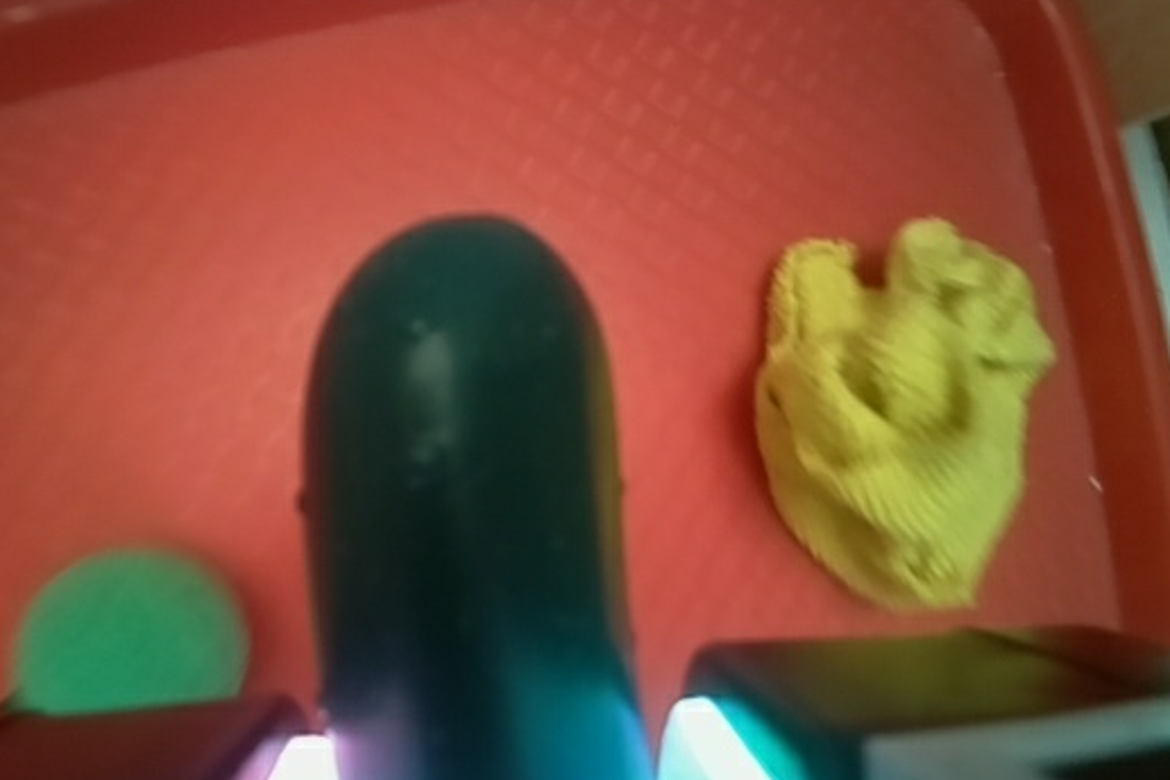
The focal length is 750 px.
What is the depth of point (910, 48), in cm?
17.3
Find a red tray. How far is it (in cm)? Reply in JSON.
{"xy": [109, 171], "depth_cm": 14.5}
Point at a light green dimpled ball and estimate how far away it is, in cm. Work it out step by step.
Location: (134, 629)
Endpoints: (19, 636), (243, 621)
Span in pixels = √((243 - 19)² + (636 - 621)²) = 225 px
Actual span ≈ 3.7 cm
Depth = focal length · actual span / span in pixels = 750 · 3.7 / 225 = 12.3 cm
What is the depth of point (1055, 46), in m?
0.17
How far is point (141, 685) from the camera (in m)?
0.12
